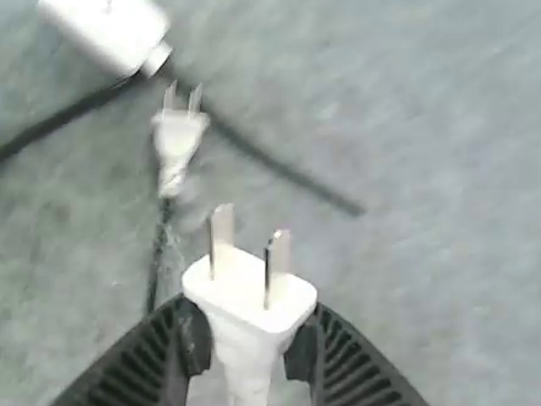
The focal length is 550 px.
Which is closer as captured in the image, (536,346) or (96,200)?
(96,200)

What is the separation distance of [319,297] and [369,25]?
16.3cm

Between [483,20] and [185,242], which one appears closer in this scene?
[185,242]

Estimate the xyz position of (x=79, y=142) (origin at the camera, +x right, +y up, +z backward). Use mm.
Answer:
(-90, 28, -266)

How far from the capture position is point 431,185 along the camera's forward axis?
34.5 cm

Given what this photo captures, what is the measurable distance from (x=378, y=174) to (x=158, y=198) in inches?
5.18

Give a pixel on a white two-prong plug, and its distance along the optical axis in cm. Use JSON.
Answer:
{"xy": [250, 303], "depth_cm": 12.2}

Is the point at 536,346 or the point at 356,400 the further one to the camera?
the point at 536,346

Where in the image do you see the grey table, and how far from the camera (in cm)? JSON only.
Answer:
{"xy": [470, 113], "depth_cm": 35.8}

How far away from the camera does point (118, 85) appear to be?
0.273 m

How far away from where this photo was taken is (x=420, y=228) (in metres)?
0.341

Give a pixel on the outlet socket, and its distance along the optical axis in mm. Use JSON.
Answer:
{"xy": [103, 3], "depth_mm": 254}

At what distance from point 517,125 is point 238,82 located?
0.199 metres

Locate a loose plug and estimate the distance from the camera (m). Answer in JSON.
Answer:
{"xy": [177, 140], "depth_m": 0.284}

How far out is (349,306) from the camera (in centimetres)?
32.0

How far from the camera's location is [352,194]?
0.323m

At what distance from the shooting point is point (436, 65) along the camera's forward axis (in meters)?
0.348

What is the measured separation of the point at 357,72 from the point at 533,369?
0.237 meters

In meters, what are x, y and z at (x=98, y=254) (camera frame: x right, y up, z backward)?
(-0.082, -0.025, -0.268)

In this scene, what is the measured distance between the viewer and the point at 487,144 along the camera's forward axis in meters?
0.363

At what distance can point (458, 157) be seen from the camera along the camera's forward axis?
35.3 centimetres
